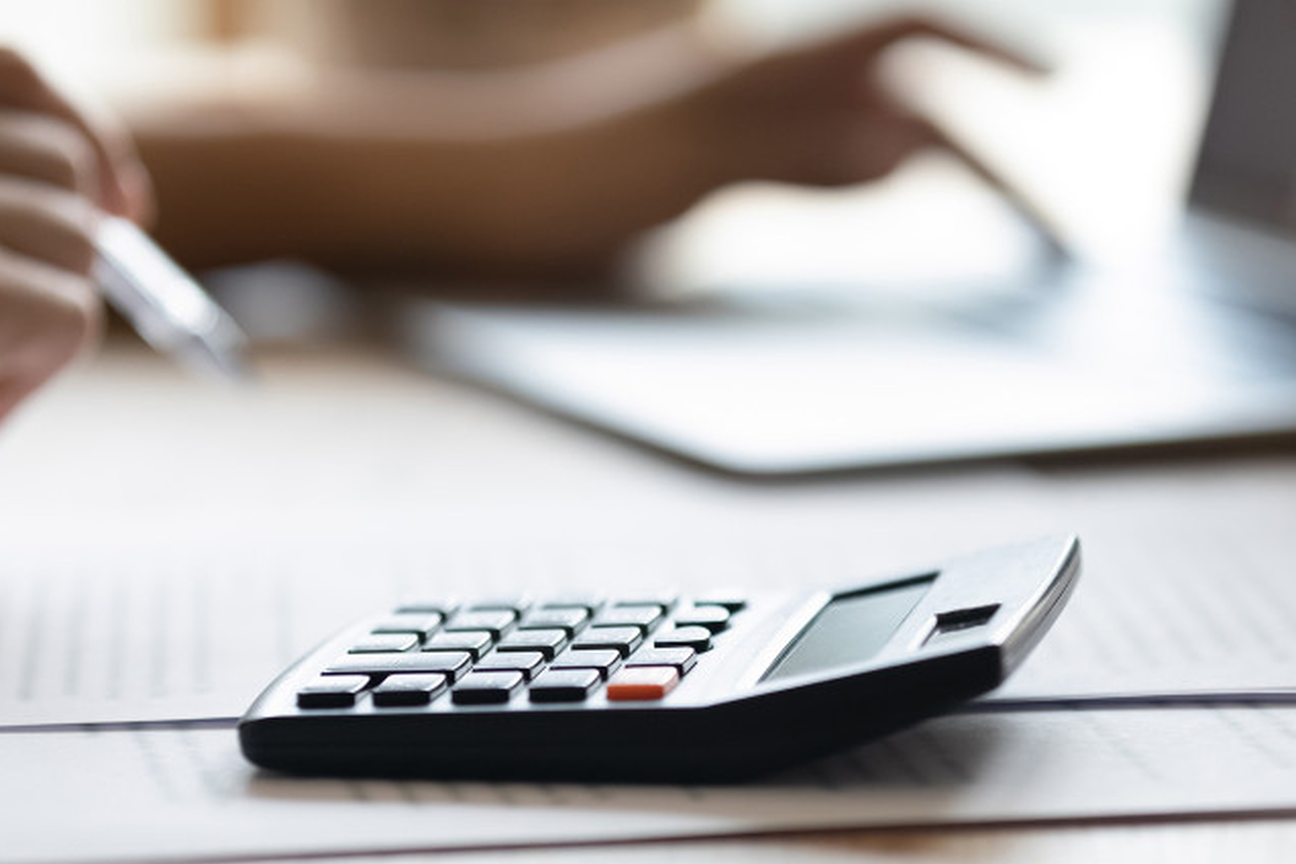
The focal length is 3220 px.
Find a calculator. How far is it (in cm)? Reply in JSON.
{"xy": [653, 677], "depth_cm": 46.1}
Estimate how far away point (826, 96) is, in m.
0.800
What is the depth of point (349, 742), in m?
0.458
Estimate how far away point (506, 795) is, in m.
0.455
